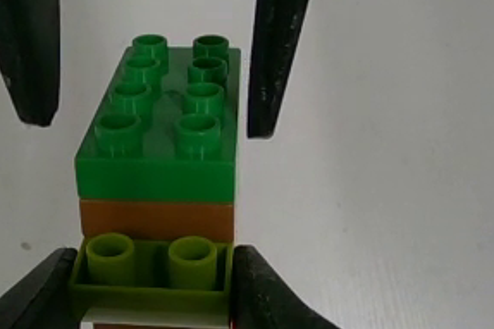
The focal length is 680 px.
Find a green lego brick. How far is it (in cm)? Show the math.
Position in the image: (160, 143)
Edges: (94, 116), (237, 120)
Size in pixels = √((237 − 94)² + (120 − 116)²) = 143 px
Actual size ≈ 3.0 cm
Distance from the camera = focal length × actual size / size in pixels = 680 × 3.0 / 143 = 14.3 cm
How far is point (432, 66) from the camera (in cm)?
39.7
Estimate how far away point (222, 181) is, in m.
0.134
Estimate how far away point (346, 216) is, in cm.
38.0
